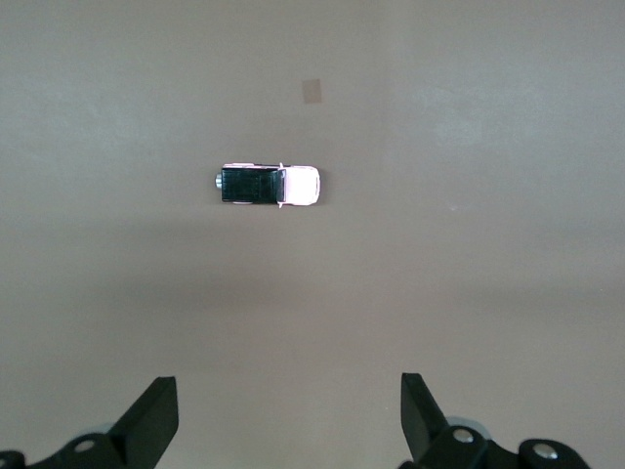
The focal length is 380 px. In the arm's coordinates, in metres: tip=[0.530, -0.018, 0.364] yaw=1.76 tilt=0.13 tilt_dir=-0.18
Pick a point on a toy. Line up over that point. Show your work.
Toy: at (270, 184)
Spot straight below the gripper: (320, 228)
Offset right in the image ≈ -0.062 m
Offset up in the image ≈ 0.064 m
Image right, in the arm's axes = (cos(yaw), sin(yaw)) = (cos(1.76), sin(1.76)) = (-0.188, 0.982)
Image up, in the arm's axes = (-sin(yaw), cos(yaw)) = (-0.982, -0.188)
Move = offset right * image right + offset up * image up = -0.062 * (-0.188, 0.982) + 0.064 * (-0.982, -0.188) = (-0.051, -0.073) m
Goal = tip + move = (0.530, -0.018) + (-0.051, -0.073) = (0.479, -0.091) m
Distance to move = sqrt((-0.051)^2 + (-0.073)^2) = 0.089 m
Lined up before moving (within 0.02 m)? 0.089 >= 0.02, so no
